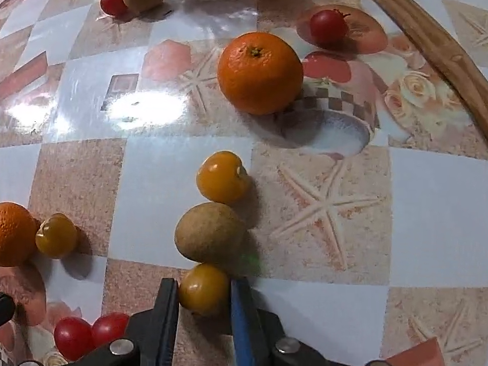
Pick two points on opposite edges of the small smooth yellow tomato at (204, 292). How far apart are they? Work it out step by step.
Real span ≈ 2.1 cm
Edge pixels: (204, 263), (204, 315)
Apparent span = 315 - 263 = 52 px
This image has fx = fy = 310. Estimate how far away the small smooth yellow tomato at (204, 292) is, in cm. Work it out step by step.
Depth = focal length × real span / apparent span = 310 × 2.1 / 52 = 12.5 cm
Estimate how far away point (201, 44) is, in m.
0.160
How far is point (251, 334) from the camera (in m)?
0.085
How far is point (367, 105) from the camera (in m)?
0.129
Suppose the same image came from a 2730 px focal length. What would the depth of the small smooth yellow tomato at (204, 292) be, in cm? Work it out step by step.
Depth = focal length × real span / apparent span = 2730 × 2.1 / 52 = 110.2 cm
